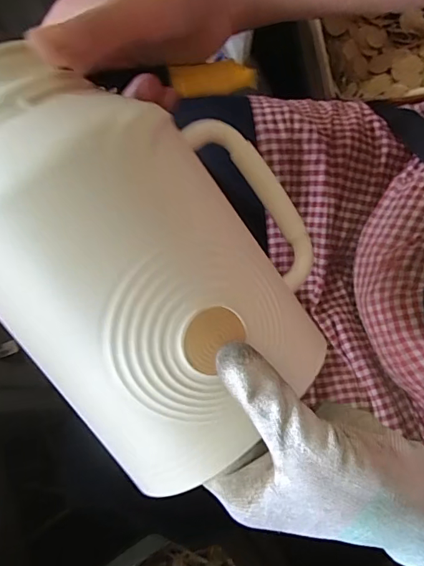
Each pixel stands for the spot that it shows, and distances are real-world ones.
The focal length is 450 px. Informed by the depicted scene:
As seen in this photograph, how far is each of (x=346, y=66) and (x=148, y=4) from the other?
1.621 feet

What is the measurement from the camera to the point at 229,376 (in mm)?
208

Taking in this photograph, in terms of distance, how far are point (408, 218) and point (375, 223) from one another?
0.100 feet

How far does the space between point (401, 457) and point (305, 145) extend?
0.288m

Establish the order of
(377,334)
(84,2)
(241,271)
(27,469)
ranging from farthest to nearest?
(27,469), (377,334), (84,2), (241,271)

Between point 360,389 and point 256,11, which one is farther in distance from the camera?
point 360,389

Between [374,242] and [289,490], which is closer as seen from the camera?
[289,490]

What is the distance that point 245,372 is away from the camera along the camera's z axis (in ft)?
0.668

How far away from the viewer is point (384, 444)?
0.680 feet

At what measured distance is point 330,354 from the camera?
0.421 m

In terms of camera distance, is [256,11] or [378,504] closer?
[378,504]

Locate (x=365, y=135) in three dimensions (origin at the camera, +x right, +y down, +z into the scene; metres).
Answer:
(0.148, -0.140, 0.427)

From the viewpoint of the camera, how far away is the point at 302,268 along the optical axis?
0.975ft

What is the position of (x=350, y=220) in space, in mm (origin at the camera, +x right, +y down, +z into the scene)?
(135, -59, 429)

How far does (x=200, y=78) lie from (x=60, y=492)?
2.652 ft

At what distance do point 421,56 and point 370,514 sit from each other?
0.633 meters

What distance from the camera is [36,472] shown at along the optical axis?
862 millimetres

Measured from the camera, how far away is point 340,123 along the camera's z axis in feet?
1.409

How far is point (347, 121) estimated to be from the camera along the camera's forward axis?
43.4 centimetres

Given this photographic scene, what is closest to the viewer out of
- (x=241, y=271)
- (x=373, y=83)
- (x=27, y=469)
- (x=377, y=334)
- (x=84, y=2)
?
(x=241, y=271)

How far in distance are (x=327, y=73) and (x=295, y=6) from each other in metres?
0.262

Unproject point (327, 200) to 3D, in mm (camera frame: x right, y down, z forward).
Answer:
(106, -74, 408)

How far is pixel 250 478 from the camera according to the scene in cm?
21.3
